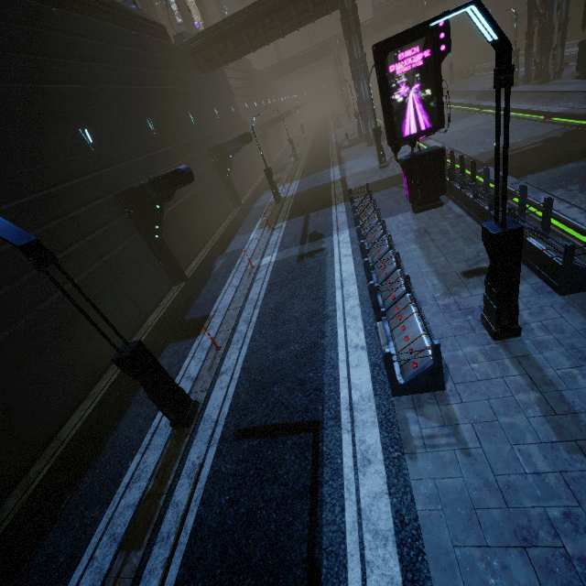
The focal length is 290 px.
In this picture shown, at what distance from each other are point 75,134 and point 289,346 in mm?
12372

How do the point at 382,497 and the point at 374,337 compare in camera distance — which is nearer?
the point at 382,497

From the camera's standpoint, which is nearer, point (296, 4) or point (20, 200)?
point (20, 200)

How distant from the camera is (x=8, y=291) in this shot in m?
8.31

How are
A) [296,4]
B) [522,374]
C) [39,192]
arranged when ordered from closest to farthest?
[522,374], [39,192], [296,4]

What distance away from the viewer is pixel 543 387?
512cm

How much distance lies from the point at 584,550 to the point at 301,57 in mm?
64219

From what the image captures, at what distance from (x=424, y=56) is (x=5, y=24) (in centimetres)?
1420

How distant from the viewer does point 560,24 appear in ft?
69.0

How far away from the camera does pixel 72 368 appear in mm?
9688

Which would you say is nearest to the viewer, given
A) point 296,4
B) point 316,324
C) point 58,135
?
point 316,324

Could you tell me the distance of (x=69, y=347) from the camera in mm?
9734

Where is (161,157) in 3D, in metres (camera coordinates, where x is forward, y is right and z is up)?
(16.80, -7.53, 7.79)

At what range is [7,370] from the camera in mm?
7910

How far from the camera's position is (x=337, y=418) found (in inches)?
236

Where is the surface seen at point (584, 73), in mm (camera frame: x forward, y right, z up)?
(20203, 20108, 15121)

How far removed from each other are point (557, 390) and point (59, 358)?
41.9 feet

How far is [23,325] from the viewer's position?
27.8ft

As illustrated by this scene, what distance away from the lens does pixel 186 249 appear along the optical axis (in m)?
17.4

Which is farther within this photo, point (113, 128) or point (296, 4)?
point (296, 4)

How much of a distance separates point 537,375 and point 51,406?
12395mm

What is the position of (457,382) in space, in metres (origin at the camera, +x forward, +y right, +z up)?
(5.74, 3.22, -1.75)

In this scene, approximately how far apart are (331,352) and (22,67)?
14.3m
